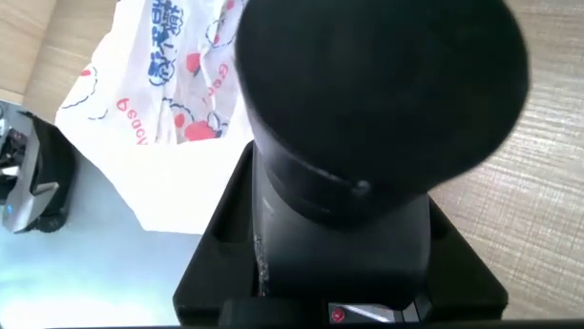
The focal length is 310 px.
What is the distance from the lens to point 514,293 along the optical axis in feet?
0.698

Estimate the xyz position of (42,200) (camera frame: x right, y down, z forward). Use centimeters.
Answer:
(-121.0, 17.6, 148.4)

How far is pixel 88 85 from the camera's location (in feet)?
1.108

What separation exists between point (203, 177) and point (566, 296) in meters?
0.285

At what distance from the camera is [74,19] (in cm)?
56.9

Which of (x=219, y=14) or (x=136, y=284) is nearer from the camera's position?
(x=219, y=14)

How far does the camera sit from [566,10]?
0.226m

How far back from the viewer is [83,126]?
337mm

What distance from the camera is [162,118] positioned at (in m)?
0.378

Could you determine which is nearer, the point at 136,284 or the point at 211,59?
the point at 211,59

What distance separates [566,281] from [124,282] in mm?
1549

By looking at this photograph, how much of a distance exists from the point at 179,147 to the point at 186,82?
0.135 m

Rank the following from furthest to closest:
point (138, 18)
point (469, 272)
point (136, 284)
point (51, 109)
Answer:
point (136, 284)
point (51, 109)
point (138, 18)
point (469, 272)

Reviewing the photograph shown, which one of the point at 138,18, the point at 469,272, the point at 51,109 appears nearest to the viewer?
the point at 469,272

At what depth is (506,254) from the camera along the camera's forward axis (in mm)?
218

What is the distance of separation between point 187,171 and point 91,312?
1577 mm

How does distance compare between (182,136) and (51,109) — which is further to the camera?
(51,109)

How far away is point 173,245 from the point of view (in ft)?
4.189

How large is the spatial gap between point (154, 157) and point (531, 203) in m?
0.305

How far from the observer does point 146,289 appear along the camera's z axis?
1297 millimetres

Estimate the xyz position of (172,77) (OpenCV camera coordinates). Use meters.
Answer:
(-0.146, -0.106, 0.378)

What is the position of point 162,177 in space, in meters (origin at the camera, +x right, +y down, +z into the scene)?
(-0.121, 0.012, 0.290)

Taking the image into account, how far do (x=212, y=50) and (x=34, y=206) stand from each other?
1603 millimetres
